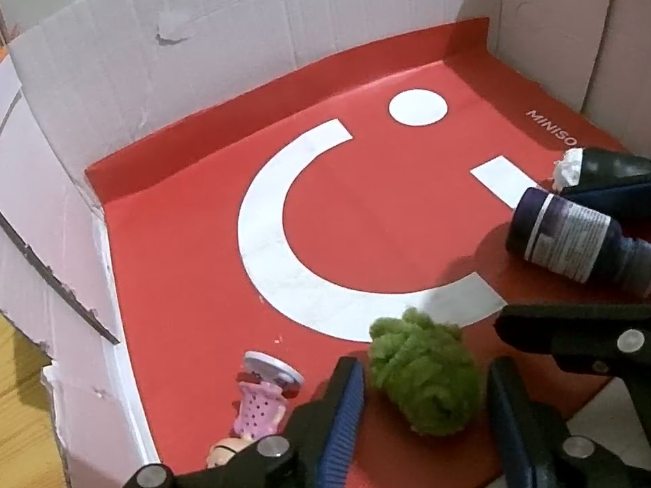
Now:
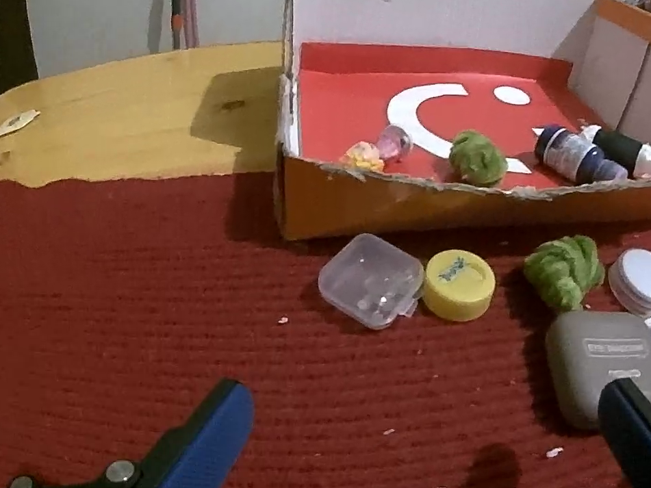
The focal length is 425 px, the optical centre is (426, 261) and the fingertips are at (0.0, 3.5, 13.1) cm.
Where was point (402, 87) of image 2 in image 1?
[255, 167]
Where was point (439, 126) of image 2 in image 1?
[325, 250]
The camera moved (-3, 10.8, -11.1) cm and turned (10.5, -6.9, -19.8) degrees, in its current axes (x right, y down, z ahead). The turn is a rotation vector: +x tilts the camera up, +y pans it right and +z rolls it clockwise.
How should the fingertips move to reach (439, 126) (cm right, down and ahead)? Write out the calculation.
In image 1: (325, 250)
Lens distortion: small
Corrected for the turn = (325, 250) rotated by (-10.5, 6.9, 19.8) degrees = (373, 302)
Disparity in y = 302 - 126 = 176 px
Pixels from centre = 302 - 261 = 41 px
Depth = (focal length · move down - pixels from centre · move ahead) / disparity = (425 · 10.8 - 41 · (-11.1)) / 176 = (4590 - (-455.1)) / 176 = 5045.1 / 176 = 28.7 cm
Right of the camera ≈ 0.9 cm
Down from the camera ≈ -9.5 cm
From the fingertips = (right, down, depth) - fingertips = (0.9, -9.5, 28.7) - (0.0, 3.5, 13.1) = (0.9, -13.0, 15.6) cm
Between the fingers? no
